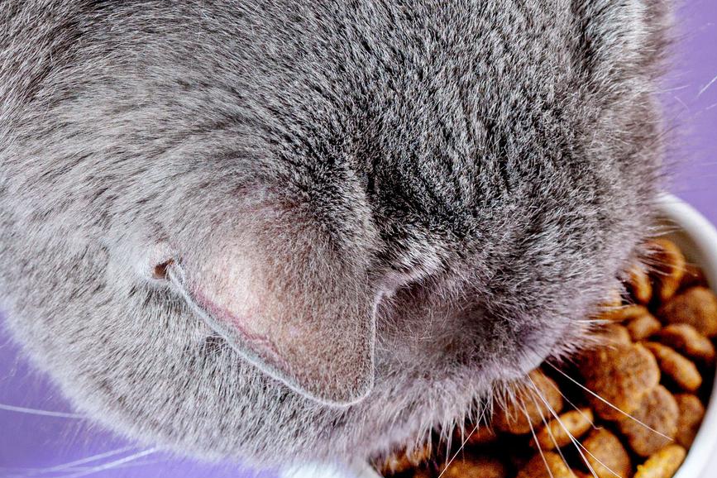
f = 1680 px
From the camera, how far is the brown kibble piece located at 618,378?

346 mm.

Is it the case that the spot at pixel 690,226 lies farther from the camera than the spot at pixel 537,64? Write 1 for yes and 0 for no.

1

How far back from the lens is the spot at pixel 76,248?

297 mm.

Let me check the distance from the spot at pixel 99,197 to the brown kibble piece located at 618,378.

116 mm.

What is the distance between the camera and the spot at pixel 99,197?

285 mm.

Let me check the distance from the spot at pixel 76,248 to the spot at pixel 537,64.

88 mm.

